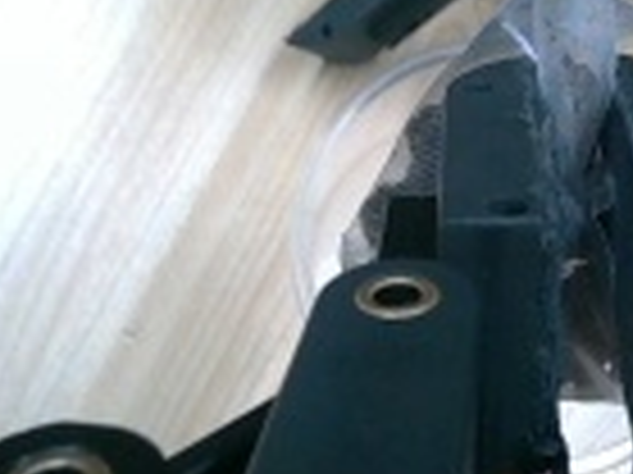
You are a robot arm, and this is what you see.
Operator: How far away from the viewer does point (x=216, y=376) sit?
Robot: The camera is 23.2 centimeters from point (x=216, y=376).
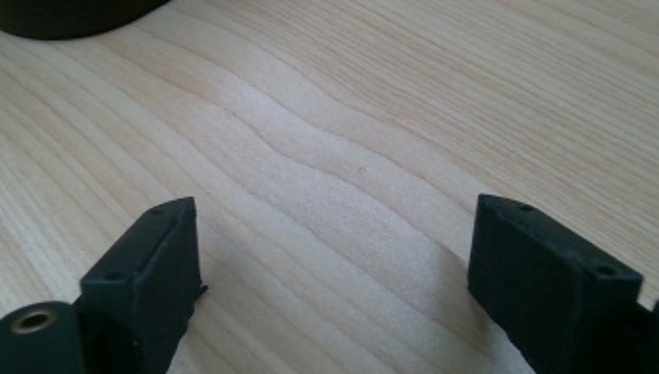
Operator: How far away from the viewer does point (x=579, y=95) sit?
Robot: The camera is 14.2 centimeters from point (x=579, y=95).
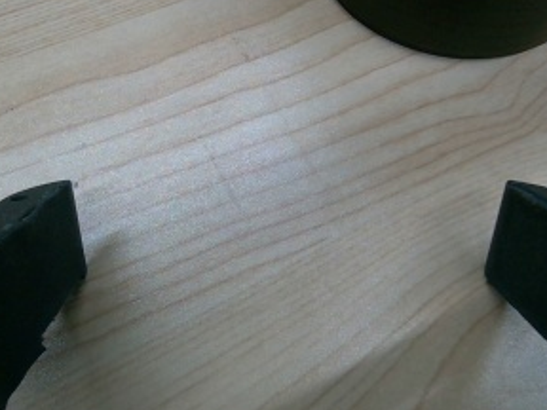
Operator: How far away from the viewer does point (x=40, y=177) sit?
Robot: The camera is 10.0 centimeters from point (x=40, y=177).
